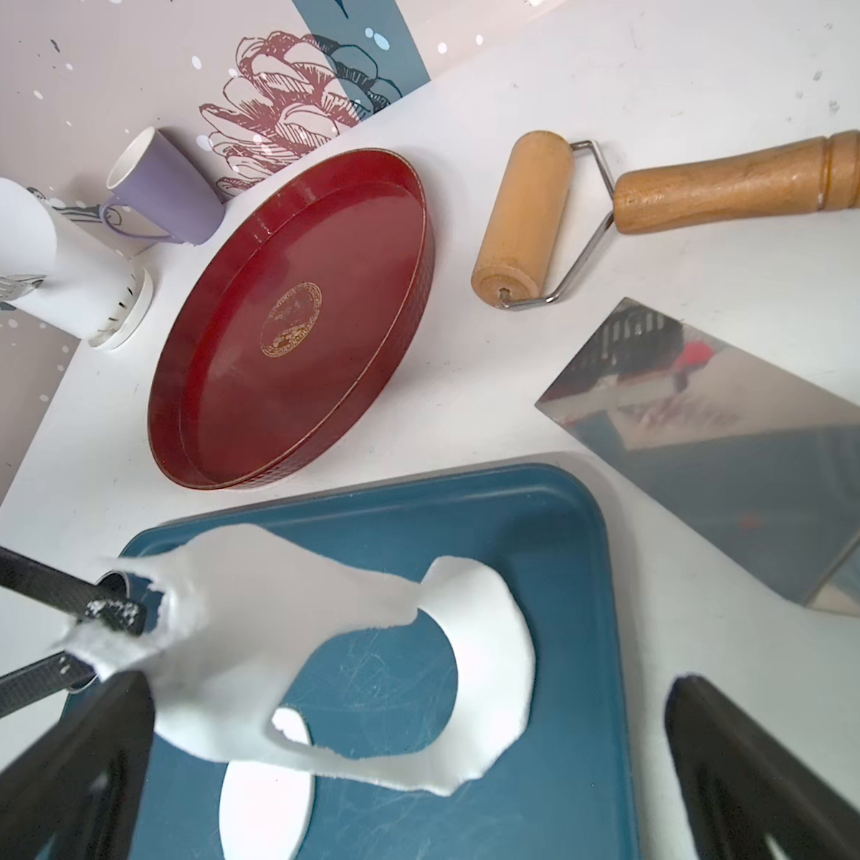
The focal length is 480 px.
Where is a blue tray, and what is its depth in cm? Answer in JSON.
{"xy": [372, 694], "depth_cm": 23.2}
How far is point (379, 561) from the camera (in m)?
0.263
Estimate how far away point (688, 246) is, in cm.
24.8
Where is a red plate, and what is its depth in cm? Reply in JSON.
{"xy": [300, 314], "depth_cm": 40.9}
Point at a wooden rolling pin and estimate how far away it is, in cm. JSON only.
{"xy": [854, 168], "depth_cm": 19.4}
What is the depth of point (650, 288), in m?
0.249
